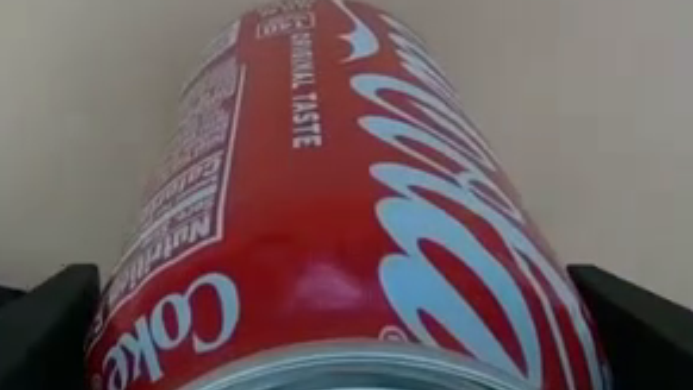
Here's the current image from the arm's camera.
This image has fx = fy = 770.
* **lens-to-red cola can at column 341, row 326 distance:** 7.5 cm
